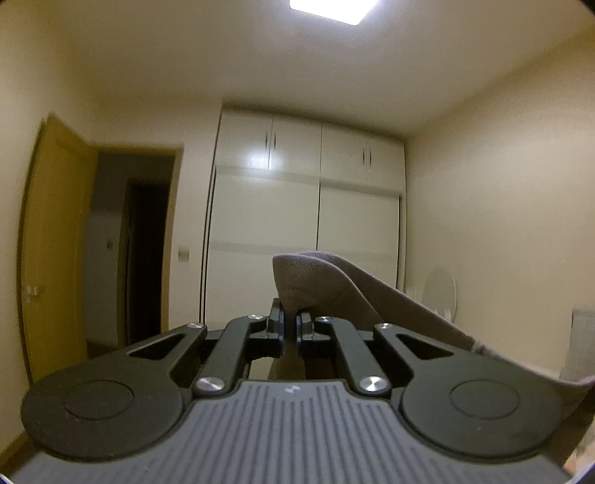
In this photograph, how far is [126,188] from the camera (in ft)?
10.136

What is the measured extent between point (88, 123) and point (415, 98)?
3.003 metres

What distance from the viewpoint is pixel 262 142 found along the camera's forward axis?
2.428 meters

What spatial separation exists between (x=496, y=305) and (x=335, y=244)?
4.885 ft

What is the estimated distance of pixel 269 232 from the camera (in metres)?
2.354

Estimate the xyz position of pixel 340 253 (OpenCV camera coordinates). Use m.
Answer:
(0.433, 0.133, 2.496)

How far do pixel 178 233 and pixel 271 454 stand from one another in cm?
232.2

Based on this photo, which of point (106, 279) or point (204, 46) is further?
point (106, 279)

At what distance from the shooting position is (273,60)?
72.44 inches

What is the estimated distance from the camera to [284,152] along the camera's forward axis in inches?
97.11

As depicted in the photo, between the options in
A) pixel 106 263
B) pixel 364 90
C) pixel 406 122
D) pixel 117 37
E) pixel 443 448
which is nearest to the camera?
pixel 443 448

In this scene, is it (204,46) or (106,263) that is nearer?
(204,46)

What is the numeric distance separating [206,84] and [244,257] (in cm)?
159.8

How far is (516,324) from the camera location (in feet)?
4.160

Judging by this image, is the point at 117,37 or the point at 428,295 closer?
the point at 117,37

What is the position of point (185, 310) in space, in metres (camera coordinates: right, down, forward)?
(-0.887, 0.586, 2.092)

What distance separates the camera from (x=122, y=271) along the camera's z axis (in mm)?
3045

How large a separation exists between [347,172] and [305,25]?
1.463 metres

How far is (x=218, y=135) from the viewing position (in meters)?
2.337

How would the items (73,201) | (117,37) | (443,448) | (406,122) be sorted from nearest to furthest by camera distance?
(443,448)
(117,37)
(73,201)
(406,122)

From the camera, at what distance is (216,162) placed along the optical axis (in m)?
2.307

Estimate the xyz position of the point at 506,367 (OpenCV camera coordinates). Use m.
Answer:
(0.059, 0.036, 0.053)

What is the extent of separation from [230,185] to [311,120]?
105.8cm
